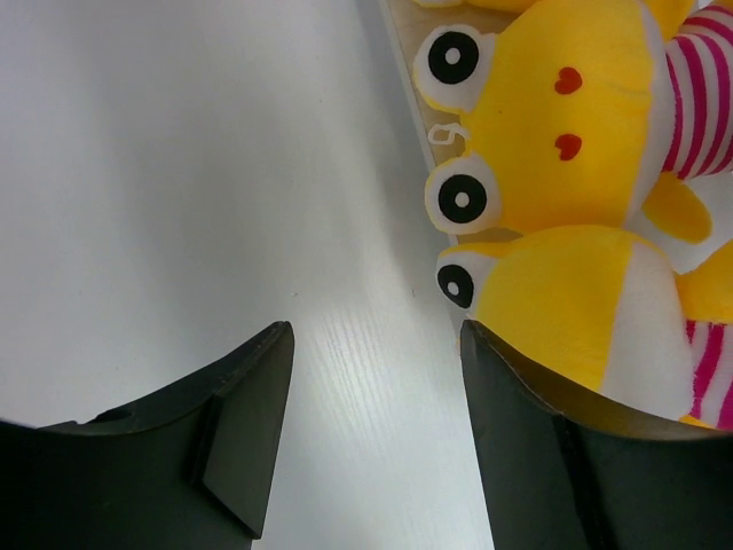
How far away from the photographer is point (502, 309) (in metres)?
0.193

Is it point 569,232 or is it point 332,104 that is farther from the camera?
point 332,104

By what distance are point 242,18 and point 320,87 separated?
0.219 ft

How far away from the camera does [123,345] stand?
30.3 centimetres

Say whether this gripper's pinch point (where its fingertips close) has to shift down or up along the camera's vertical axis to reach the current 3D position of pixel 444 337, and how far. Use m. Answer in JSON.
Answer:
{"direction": "down", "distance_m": 0.027}

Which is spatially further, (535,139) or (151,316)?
(151,316)

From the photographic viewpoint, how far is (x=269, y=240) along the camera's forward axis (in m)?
0.312

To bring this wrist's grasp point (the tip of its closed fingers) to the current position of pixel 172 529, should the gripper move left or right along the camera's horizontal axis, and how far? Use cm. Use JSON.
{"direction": "left", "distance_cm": 3.2}

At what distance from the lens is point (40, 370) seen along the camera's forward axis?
29.6 centimetres

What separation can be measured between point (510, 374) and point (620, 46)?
0.164 metres

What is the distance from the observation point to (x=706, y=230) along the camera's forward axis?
0.802 feet

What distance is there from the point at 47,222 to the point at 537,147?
0.987 ft

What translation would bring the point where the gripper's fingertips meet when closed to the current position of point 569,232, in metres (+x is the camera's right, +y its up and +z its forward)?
(0.082, 0.038, 0.039)

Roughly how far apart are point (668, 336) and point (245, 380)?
16.0 cm

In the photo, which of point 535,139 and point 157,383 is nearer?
point 535,139

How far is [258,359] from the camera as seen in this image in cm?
10.7

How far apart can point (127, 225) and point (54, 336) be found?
8.9 centimetres

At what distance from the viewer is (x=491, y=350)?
0.118 meters

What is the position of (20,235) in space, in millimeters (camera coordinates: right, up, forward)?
(-229, 26, 287)

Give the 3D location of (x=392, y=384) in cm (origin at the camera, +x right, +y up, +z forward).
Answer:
(1.5, -8.1, 33.5)

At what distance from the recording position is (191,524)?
2.88 inches

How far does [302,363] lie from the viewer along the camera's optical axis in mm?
323

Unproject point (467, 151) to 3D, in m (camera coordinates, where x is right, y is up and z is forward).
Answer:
(0.048, 0.062, 0.224)

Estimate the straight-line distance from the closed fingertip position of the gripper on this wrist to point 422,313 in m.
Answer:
0.188

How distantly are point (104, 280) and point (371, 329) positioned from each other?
0.608 feet
